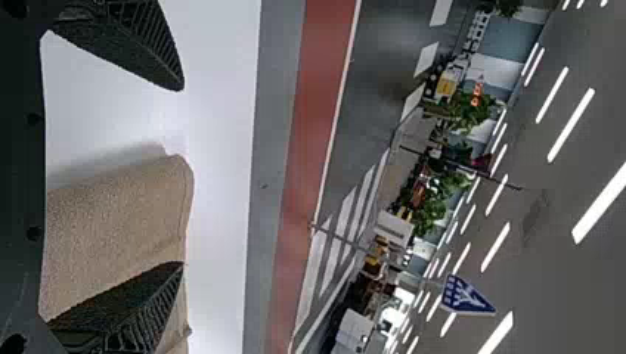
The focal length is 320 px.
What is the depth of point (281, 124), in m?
2.234
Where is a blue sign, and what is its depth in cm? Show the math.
Location: (464, 301)
Edges: (443, 291), (489, 302)
Span in pixels = √((489 - 443)² + (302 - 291)²) = 47 px
Physical span ≈ 43.3 cm
Distance = focal length · physical span / span in pixels = 320 · 43.3 / 47 = 294.8 cm
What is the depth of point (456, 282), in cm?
321.4
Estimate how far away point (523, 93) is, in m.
10.680
